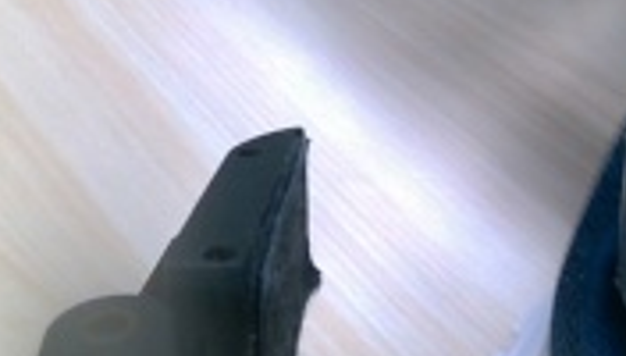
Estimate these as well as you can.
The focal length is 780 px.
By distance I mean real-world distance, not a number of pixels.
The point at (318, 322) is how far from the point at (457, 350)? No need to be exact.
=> 35 millimetres
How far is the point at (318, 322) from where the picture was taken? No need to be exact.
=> 193 millimetres
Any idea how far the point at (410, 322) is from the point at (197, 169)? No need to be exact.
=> 73 millimetres
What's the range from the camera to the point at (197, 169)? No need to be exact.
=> 217 millimetres
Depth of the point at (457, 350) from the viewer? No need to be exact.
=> 183 millimetres
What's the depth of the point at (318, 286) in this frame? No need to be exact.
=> 196 millimetres
